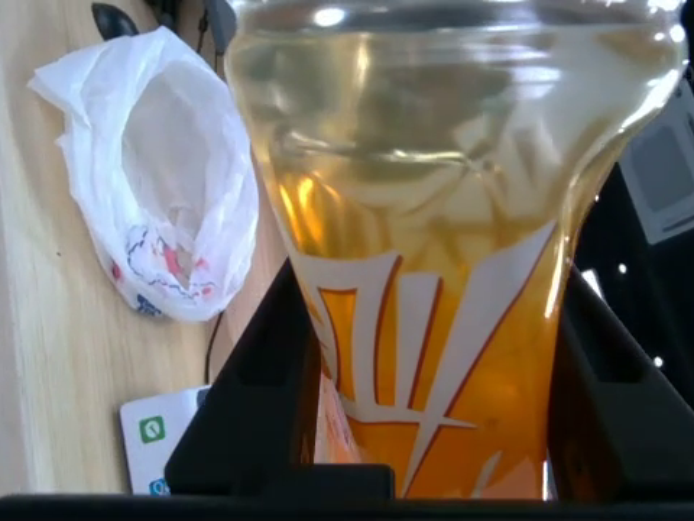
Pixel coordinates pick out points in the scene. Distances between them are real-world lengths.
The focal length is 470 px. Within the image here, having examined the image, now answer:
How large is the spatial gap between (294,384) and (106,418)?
1.175 feet

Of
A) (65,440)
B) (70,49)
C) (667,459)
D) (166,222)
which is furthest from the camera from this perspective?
(166,222)

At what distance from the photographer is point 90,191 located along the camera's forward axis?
1.287ft

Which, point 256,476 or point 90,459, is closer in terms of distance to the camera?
point 256,476

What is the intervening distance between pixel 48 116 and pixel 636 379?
468 millimetres

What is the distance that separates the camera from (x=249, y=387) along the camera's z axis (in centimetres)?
7.9

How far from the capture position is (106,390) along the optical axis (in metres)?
0.386

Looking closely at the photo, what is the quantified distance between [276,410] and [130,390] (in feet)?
1.305

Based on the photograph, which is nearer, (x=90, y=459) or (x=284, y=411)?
(x=284, y=411)

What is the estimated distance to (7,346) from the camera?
30.2cm

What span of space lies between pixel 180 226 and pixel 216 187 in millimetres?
72

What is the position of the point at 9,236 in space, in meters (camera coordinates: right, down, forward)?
(-0.222, -0.016, 0.330)

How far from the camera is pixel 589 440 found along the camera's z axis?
7.0 cm

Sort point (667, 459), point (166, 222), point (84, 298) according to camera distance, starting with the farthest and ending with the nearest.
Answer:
point (166, 222) → point (84, 298) → point (667, 459)

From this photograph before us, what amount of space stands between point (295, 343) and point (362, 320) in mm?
15

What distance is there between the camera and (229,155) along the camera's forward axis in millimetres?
629

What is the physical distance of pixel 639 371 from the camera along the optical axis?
7.4cm

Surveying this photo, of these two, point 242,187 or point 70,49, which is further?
point 242,187

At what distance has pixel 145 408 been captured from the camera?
377mm

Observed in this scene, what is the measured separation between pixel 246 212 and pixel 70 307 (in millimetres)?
326

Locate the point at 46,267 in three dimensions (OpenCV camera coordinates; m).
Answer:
(-0.214, 0.005, 0.357)

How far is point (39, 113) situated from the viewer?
40.1 cm

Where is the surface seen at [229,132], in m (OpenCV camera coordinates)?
(-0.148, -0.163, 0.612)
